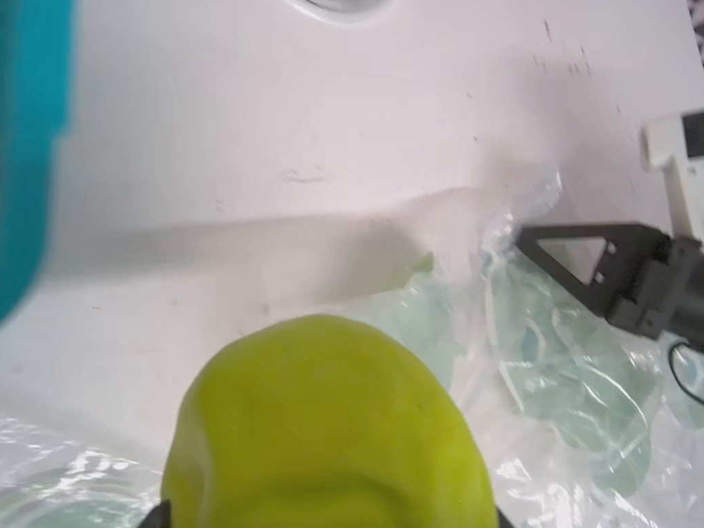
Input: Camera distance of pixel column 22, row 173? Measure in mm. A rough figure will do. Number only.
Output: 114
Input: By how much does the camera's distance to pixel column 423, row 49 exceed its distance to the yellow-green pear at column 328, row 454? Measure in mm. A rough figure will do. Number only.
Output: 316
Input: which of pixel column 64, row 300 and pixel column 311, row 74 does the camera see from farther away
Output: pixel column 311, row 74
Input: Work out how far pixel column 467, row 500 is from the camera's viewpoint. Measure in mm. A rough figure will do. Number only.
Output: 76
